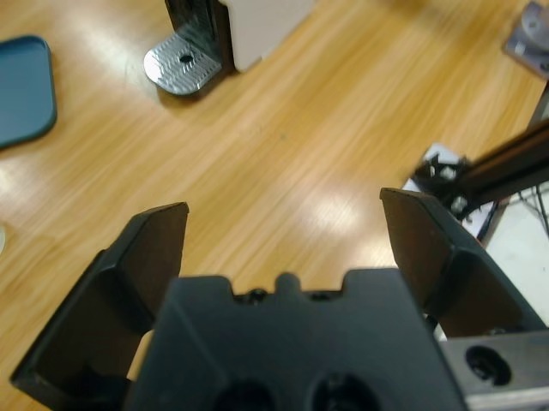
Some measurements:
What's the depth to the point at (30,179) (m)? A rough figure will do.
Looks like 0.30 meters.
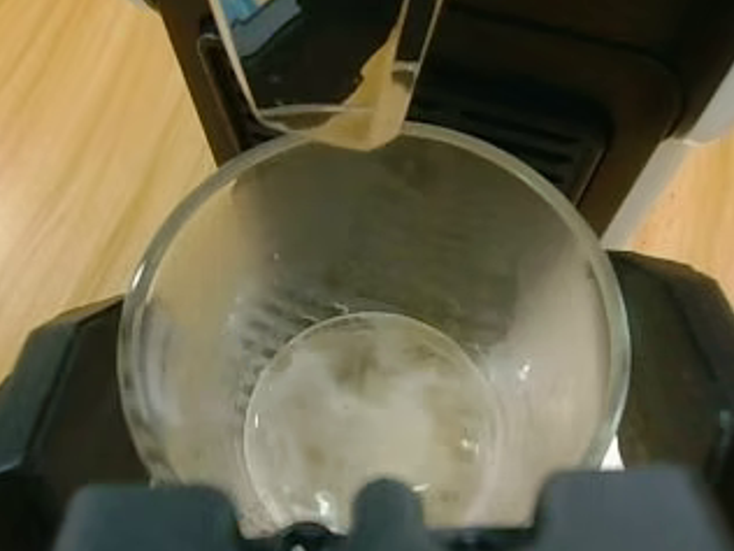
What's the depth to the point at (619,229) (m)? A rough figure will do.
Looks like 0.13 meters.
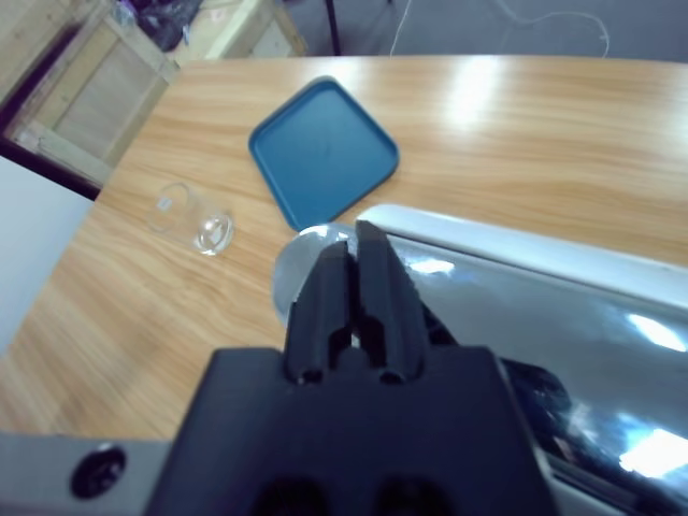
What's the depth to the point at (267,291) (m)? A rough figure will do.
Looks like 0.40 meters.
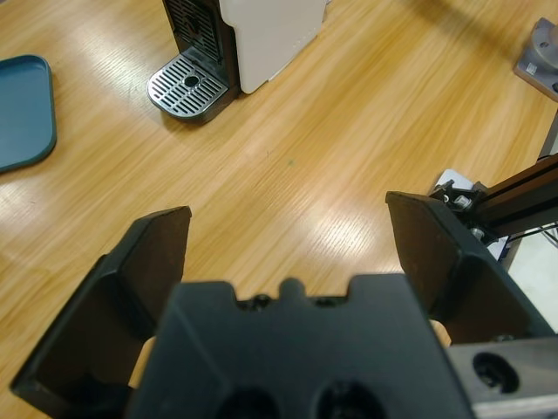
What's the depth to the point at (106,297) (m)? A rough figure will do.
Looks like 0.07 meters.
